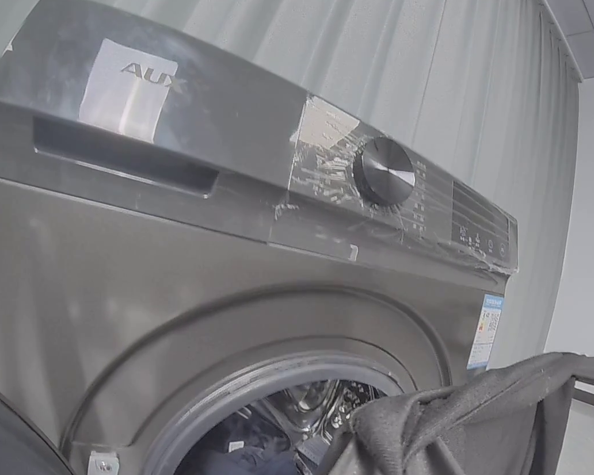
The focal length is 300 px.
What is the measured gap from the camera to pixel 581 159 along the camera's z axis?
1.763m

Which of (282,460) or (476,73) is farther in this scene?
(476,73)

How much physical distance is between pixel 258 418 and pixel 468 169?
1.176 metres

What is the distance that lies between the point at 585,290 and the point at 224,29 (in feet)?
8.925

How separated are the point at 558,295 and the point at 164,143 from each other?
8.937ft

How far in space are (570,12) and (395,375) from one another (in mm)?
2943

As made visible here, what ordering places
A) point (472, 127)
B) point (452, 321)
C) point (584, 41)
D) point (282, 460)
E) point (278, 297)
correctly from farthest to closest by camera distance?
point (584, 41)
point (472, 127)
point (282, 460)
point (452, 321)
point (278, 297)

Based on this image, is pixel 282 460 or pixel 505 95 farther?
pixel 505 95

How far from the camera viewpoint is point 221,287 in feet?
0.690

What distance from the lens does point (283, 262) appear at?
8.86 inches

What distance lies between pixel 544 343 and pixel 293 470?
2.340 m

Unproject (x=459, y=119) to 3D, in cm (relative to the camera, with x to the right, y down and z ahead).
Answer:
(64.2, -51.1, 106.6)

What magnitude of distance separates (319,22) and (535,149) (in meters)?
1.524

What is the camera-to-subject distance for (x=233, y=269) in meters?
0.212

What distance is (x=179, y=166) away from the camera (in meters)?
0.188

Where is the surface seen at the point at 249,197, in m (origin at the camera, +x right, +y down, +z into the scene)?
(-0.033, -0.027, 0.208)

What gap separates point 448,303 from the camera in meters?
0.309

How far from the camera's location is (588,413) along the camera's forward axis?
1.168 m

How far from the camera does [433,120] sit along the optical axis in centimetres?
100.0

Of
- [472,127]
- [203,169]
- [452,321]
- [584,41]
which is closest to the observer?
[203,169]

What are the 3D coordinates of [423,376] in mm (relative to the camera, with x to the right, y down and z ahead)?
(147, 173, 317)

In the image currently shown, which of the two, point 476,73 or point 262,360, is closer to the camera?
point 262,360

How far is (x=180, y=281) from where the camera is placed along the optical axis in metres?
0.199
